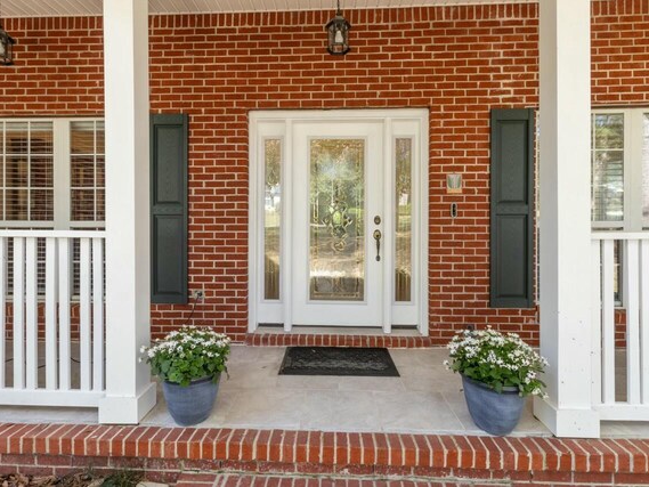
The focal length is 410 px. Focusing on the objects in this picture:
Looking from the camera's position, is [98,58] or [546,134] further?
[98,58]

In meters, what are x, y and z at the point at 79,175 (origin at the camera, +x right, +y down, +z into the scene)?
(-2.26, -0.63, 3.80)

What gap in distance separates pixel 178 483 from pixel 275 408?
610 millimetres

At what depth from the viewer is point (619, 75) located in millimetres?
3498

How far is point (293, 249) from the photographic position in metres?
3.80

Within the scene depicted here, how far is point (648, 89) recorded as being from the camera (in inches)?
137

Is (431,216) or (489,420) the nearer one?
(489,420)

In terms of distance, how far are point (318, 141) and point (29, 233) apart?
234 centimetres

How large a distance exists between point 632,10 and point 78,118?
16.0ft

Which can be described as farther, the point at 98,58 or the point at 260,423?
the point at 98,58

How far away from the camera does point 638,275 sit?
2246 mm

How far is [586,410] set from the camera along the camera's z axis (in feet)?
6.95

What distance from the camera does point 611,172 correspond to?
3.64 meters

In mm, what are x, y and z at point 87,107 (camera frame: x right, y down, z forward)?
(-2129, -1218, 3696)

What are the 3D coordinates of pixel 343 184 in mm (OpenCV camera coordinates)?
(177, -543, 3785)

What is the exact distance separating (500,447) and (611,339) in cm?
85

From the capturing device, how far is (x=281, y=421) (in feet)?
7.42

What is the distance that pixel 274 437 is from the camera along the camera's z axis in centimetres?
209

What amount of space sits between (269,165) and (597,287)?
2.70 meters

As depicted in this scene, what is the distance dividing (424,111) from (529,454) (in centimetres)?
273

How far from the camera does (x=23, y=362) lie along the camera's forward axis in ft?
7.74
